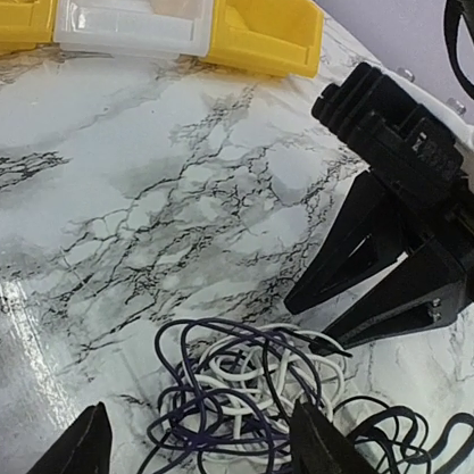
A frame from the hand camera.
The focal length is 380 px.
How much further along its pointing direction must the tool tip go to reach the level of the white plastic bin at (135, 0)? Use a full sentence. -> The gripper's remaining advance to be level with the white plastic bin at (135, 0) is 353 millimeters.
Q: in the end effector's frame, how should the end effector translate to align with the white plastic bin at (135, 0)? Use a full sentence. -> Aligning the claw with the white plastic bin at (135, 0) in the end effector's frame takes 66 millimeters to the left and 153 millimeters up.
Is the yellow bin at (266, 24) at a distance of less than 700 millimeters from the tips of the gripper fingers? True or false? -> true
